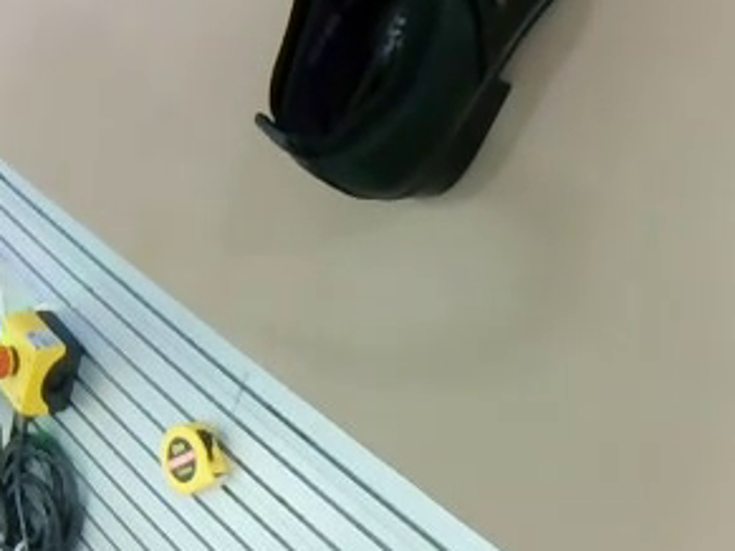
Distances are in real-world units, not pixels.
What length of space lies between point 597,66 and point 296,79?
133 millimetres

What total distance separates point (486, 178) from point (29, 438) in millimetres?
680

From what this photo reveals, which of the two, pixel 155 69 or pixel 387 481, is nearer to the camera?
pixel 155 69

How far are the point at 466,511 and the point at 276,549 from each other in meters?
0.321

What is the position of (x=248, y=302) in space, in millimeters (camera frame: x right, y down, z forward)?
(-69, 15, 535)

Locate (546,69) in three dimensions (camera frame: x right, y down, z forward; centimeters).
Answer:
(8.2, -9.5, 41.0)

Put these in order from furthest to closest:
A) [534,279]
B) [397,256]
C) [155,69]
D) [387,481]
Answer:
1. [387,481]
2. [155,69]
3. [397,256]
4. [534,279]

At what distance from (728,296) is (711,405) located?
0.046 metres

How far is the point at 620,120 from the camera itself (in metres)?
0.387

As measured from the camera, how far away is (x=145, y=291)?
2.693 ft

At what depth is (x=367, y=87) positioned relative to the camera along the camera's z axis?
38.0cm

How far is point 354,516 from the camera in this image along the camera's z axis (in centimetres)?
66.4

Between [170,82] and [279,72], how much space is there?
0.199 m

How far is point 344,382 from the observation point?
48.9 centimetres

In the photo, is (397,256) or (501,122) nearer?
(501,122)

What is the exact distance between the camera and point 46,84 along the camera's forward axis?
0.678 metres

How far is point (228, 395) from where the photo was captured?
75.1cm

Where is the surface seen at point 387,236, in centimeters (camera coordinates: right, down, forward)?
(1.0, -2.0, 47.0)

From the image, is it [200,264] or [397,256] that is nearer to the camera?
[397,256]

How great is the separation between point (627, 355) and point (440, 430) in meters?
0.108

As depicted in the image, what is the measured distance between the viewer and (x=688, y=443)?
0.368 m

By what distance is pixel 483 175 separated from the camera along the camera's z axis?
0.432 meters

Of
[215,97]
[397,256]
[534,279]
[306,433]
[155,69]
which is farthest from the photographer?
[306,433]
